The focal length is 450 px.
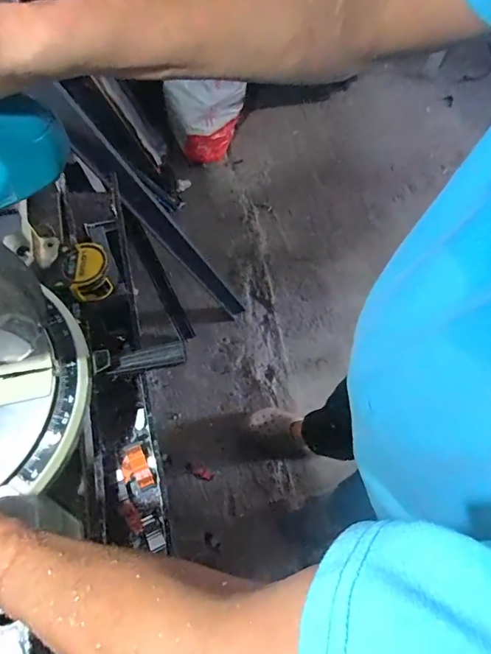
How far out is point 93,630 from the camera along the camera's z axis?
22.5 centimetres

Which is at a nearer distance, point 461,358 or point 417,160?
point 461,358

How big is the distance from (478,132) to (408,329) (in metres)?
1.877

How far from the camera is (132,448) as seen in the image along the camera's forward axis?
571 millimetres

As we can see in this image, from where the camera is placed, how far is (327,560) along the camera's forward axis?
0.602 ft

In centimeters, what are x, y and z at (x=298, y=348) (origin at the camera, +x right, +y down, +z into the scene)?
(17.7, 7.3, 151.5)

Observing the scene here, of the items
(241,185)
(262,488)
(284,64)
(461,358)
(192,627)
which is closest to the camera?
(192,627)

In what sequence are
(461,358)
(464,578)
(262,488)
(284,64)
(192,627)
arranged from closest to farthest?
1. (464,578)
2. (192,627)
3. (461,358)
4. (284,64)
5. (262,488)

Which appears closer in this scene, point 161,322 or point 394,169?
point 161,322

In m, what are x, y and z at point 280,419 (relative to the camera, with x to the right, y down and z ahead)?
(0.107, 0.282, 1.377)

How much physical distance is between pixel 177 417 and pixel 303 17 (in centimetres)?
120.7

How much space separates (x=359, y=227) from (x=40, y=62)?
167.6 centimetres

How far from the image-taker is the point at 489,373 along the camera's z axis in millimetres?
252

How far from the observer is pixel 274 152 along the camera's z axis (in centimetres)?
186.1

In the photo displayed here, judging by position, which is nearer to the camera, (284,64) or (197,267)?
(284,64)

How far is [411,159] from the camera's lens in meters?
1.871

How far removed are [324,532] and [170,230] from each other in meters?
1.074

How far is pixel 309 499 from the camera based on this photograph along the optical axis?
130.4cm

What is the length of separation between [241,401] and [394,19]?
1197mm

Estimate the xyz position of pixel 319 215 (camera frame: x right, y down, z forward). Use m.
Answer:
(0.300, -0.452, 1.828)

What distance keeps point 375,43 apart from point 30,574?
426 mm

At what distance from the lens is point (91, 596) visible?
24.1 centimetres

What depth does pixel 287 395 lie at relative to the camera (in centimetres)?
143.2
